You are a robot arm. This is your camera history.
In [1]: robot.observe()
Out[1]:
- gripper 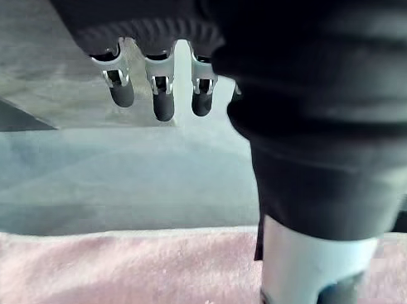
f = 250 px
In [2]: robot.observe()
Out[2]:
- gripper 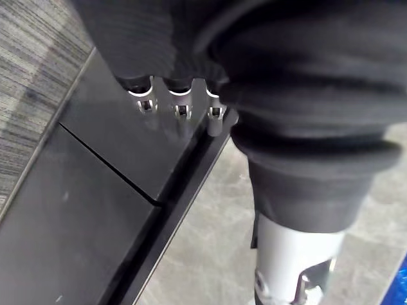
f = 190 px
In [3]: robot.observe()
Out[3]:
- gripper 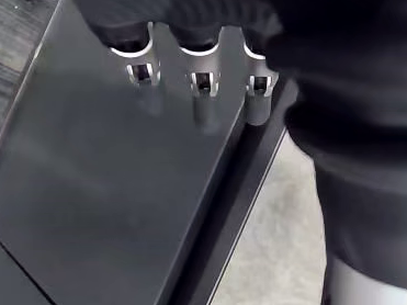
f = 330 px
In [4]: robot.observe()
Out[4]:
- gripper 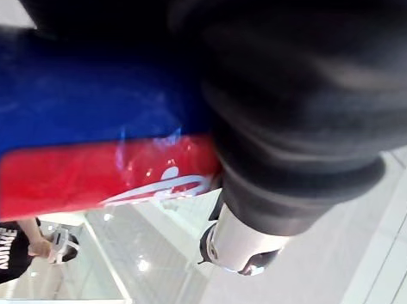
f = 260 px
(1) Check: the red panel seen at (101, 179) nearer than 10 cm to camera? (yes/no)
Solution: yes
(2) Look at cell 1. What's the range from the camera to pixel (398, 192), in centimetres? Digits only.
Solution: 6.3
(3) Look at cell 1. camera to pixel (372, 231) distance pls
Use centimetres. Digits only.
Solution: 6.6
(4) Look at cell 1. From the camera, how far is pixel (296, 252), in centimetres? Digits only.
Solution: 6.9
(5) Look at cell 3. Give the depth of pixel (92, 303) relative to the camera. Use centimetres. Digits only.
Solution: 28.8
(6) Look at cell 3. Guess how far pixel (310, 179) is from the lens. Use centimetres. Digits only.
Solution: 20.0
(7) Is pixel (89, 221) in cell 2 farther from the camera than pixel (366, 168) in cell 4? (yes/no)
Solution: yes
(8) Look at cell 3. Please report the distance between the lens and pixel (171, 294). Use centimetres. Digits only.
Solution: 24.4
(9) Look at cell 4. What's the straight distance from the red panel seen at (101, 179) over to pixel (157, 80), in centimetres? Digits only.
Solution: 2.7
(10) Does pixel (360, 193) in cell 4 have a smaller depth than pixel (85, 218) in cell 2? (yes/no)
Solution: yes
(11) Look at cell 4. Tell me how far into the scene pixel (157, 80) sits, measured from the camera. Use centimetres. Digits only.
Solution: 6.3
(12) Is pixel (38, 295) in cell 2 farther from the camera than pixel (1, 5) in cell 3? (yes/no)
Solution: no
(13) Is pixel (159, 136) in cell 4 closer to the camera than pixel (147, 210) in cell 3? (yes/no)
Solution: yes
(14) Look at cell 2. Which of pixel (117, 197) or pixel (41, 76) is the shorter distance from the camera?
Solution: pixel (117, 197)
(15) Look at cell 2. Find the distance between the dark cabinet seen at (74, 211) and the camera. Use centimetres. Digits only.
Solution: 27.9
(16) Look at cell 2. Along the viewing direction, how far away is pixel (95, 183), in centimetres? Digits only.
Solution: 27.4
